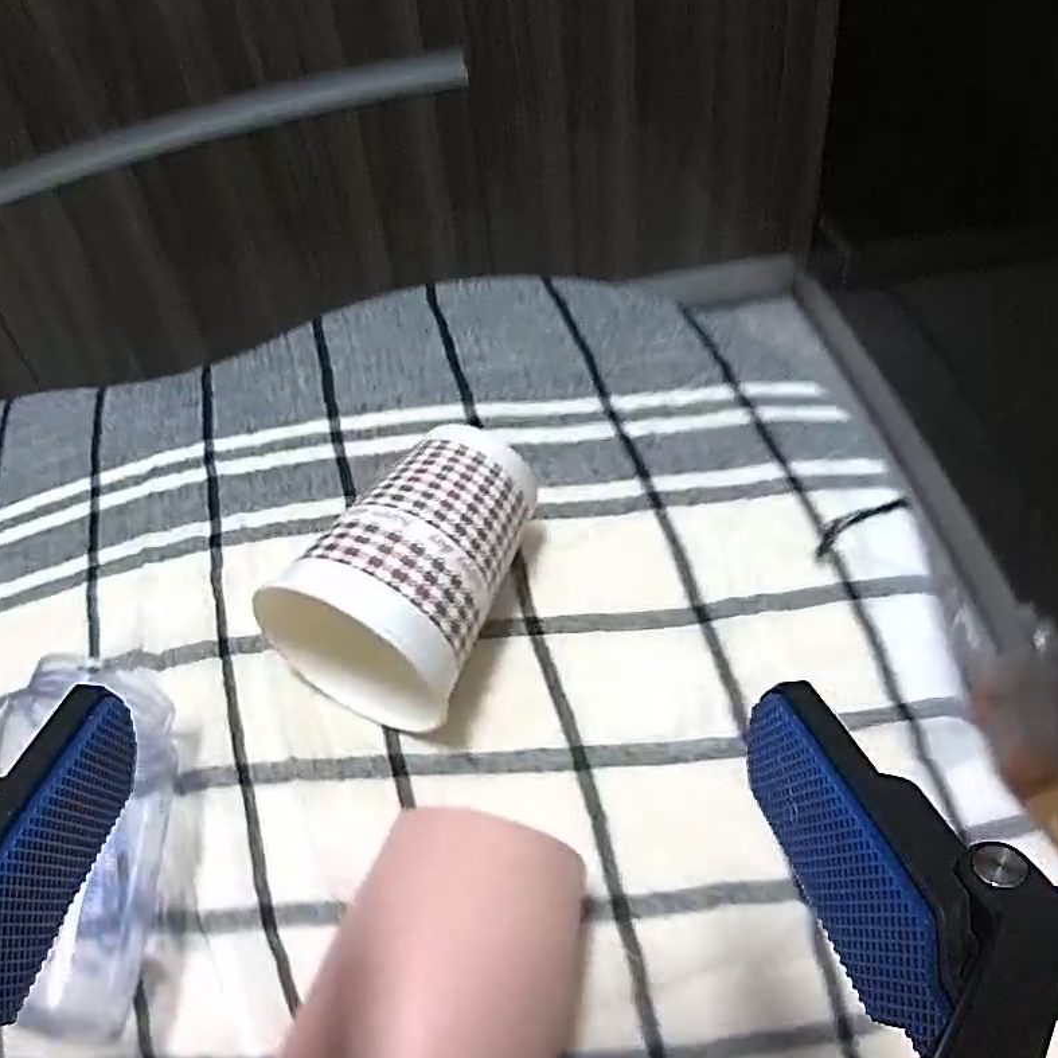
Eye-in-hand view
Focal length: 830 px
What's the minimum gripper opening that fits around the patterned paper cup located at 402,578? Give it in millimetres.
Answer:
Roughly 60 mm.
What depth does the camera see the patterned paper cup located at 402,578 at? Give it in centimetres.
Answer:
It's 25.1 cm away.
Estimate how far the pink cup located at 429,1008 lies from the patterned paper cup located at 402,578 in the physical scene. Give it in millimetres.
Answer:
127 mm
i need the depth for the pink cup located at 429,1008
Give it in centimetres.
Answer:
Its depth is about 16.7 cm.
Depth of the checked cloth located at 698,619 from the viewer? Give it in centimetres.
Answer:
Estimated at 29.5 cm.
